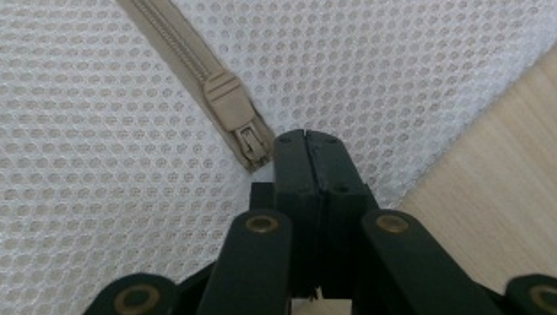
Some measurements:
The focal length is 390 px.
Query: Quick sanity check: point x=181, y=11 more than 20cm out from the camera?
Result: No
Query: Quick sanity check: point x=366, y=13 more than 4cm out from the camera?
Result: Yes
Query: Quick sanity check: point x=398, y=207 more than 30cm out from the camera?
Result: No
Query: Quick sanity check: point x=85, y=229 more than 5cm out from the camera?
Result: Yes
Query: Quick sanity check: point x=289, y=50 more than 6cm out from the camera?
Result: Yes
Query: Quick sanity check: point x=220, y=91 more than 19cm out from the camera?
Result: No
